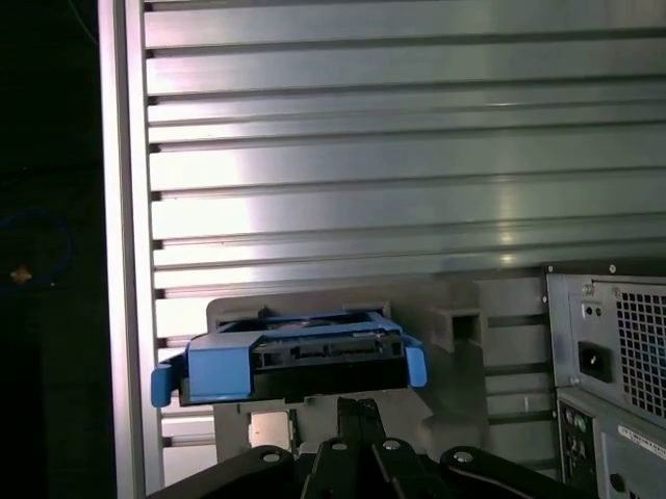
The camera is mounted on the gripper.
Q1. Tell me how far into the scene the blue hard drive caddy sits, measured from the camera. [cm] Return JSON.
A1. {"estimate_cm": 18.0}

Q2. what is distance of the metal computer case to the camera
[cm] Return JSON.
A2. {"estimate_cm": 25.2}

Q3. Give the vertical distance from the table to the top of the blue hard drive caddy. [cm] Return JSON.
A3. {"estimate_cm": 16.4}

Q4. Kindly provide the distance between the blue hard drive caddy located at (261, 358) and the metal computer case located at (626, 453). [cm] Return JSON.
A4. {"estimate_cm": 23.8}

